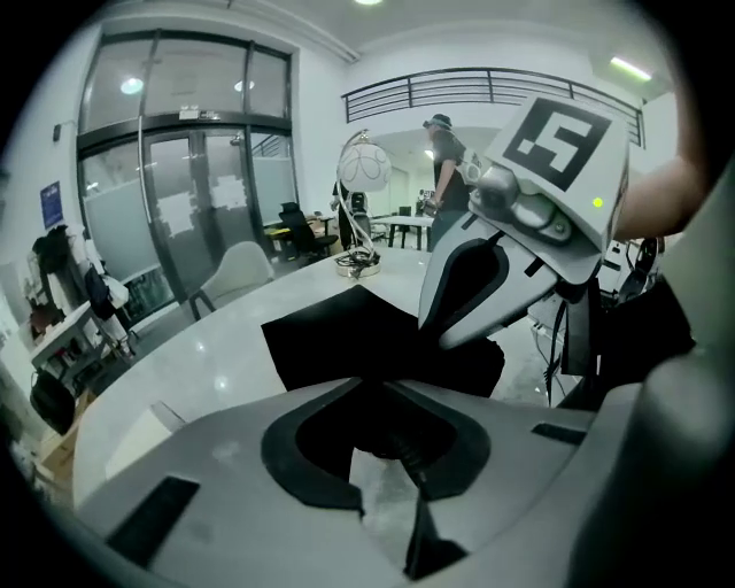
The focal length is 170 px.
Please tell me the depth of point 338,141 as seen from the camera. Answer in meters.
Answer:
Maybe 3.052 m.
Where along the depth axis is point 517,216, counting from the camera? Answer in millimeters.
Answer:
I'd say 90 mm.
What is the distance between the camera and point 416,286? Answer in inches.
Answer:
Somewhere near 18.0 in.
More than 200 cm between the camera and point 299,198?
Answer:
yes
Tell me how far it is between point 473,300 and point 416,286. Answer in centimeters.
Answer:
Roughly 34.8 cm in a straight line.
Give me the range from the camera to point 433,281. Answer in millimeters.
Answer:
141 mm.
